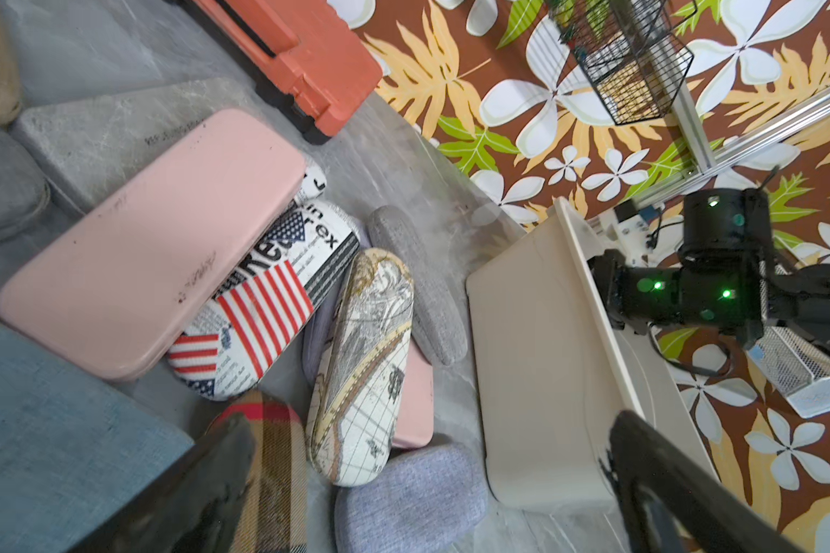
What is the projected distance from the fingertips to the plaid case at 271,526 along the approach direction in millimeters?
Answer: 42 mm
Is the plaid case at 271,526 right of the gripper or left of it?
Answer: left
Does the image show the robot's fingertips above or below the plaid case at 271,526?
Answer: above
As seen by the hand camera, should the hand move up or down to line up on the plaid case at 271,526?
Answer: down
